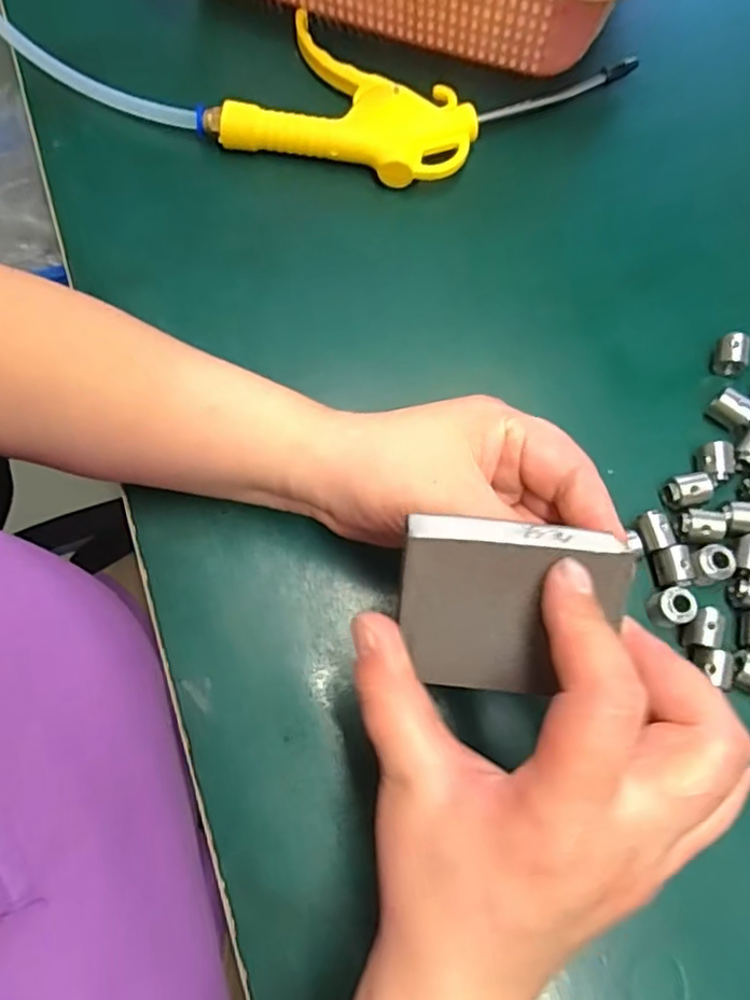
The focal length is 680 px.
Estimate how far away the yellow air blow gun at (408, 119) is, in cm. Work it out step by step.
Edges: (201, 124), (637, 62)
Actual span: about 24.4 cm
Span in pixels = sqrt((637 - 201)^2 + (124 - 62)^2) = 440 px
Depth = focal length * actual span / span in pixels = 680 * 24.4 / 440 = 37.7 cm
